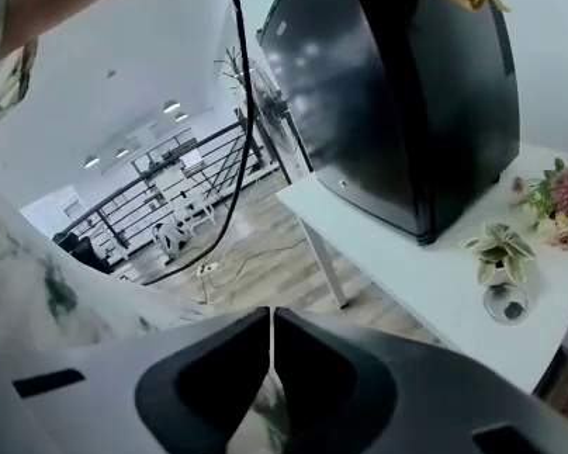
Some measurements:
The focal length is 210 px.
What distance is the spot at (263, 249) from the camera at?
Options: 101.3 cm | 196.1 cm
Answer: 196.1 cm
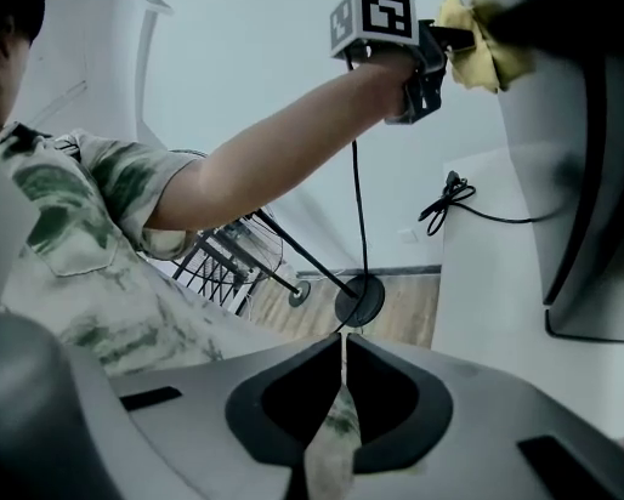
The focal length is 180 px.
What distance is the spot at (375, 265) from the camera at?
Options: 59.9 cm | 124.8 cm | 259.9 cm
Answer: 124.8 cm
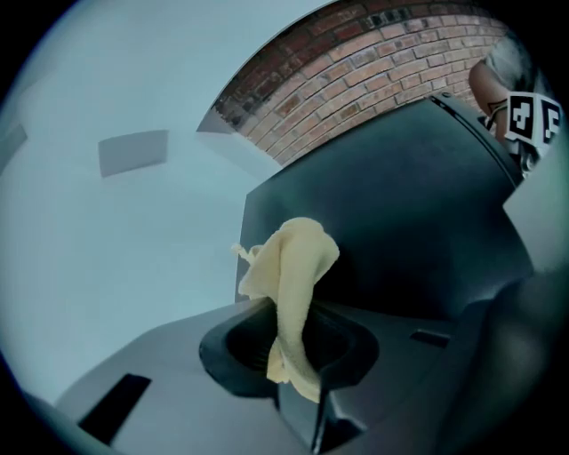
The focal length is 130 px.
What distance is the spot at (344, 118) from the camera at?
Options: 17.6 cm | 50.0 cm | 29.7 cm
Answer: 50.0 cm
